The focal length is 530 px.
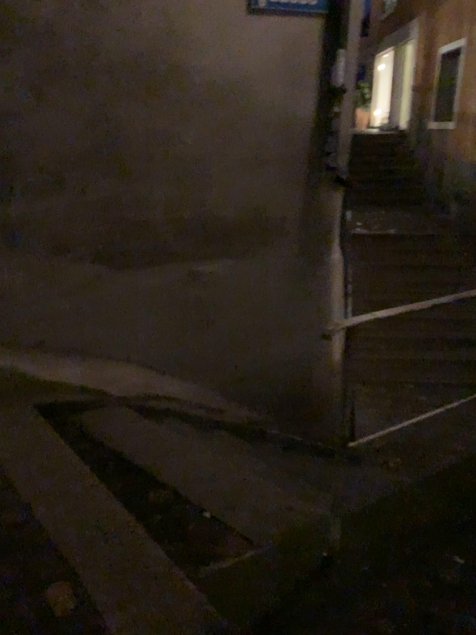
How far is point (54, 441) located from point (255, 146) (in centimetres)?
205

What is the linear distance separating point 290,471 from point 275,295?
1.27 metres

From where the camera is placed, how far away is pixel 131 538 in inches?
70.6

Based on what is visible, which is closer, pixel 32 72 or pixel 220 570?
pixel 220 570

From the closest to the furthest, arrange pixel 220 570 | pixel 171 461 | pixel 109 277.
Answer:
pixel 220 570 < pixel 171 461 < pixel 109 277

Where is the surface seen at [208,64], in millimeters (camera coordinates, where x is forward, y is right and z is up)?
(3043, -164, 1407)

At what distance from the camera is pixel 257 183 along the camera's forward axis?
11.1 ft

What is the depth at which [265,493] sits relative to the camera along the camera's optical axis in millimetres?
2250

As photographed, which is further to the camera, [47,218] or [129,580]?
[47,218]

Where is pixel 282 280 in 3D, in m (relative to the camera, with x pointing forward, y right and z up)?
(3.65, 0.31, 0.21)

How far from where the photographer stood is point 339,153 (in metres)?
3.43

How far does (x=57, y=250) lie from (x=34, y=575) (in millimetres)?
2027

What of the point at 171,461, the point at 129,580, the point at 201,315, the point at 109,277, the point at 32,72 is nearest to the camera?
the point at 129,580

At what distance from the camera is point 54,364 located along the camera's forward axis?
325 centimetres

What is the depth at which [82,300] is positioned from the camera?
3328 mm

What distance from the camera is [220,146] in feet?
10.6

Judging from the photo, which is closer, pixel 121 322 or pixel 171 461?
pixel 171 461

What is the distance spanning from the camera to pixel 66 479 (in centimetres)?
209

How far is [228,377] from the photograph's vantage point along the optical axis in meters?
3.78

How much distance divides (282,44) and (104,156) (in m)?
1.22

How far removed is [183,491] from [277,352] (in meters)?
1.73

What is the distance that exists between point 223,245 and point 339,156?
95 centimetres

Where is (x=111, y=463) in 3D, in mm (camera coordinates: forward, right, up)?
(2398, -565, -691)
